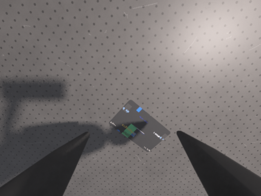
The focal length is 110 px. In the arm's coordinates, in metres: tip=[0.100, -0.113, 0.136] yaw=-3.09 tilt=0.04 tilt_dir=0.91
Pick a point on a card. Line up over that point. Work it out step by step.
Card: pixel (139, 126)
Where the gripper would land: (133, 114)
Offset right in the picture: about 0.009 m
Offset up in the picture: about -0.021 m
Picture right, in the arm's axes = (cos(yaw), sin(yaw)) = (cos(-3.09), sin(-3.09)) = (-0.999, -0.052)
Picture up, in the arm's axes = (-sin(yaw), cos(yaw)) = (0.052, -0.999)
Move = offset right * picture right + offset up * picture up = 0.009 * (-0.999, -0.052) + (-0.021) * (0.052, -0.999) = (-0.010, 0.021) m
Goal = tip + move = (0.100, -0.113) + (-0.010, 0.021) = (0.090, -0.092) m
Length of the move = sqrt((-0.010)^2 + 0.021^2) = 0.023 m
Lined up before the move (within 0.02 m)? 0.023 >= 0.02, so no
